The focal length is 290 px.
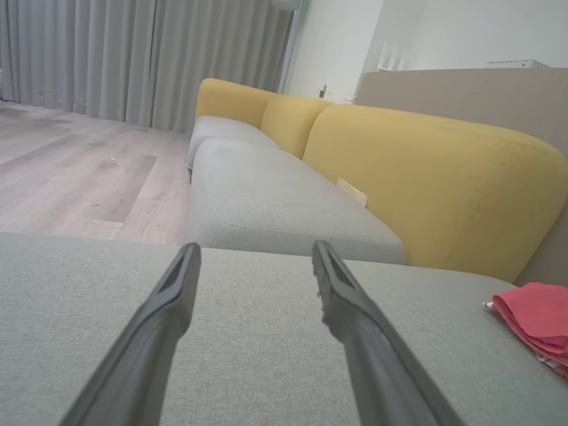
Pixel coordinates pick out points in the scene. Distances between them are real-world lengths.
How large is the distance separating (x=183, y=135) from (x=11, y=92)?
1.928m

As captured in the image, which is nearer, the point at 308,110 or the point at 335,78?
the point at 308,110

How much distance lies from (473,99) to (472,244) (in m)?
0.656

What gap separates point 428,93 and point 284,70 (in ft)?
8.251

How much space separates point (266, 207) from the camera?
2.370 feet

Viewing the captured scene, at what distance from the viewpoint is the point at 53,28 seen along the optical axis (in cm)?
276.9

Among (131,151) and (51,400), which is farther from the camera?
(131,151)

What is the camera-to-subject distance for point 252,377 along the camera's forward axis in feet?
0.786

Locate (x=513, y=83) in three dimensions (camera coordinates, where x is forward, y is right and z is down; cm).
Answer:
(98.5, 73.5, -41.5)

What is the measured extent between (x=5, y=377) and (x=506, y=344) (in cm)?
54.2

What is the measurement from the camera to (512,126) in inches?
38.04

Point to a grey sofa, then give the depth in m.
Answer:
[261, 200], 0.748 m

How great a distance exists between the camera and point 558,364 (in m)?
0.365

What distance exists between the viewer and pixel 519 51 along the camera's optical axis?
4.097ft

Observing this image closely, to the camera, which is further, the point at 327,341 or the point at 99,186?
the point at 99,186

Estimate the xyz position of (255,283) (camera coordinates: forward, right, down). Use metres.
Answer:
(0.374, -0.038, 0.092)

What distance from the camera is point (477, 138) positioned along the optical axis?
2.518 feet

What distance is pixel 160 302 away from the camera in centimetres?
7.5
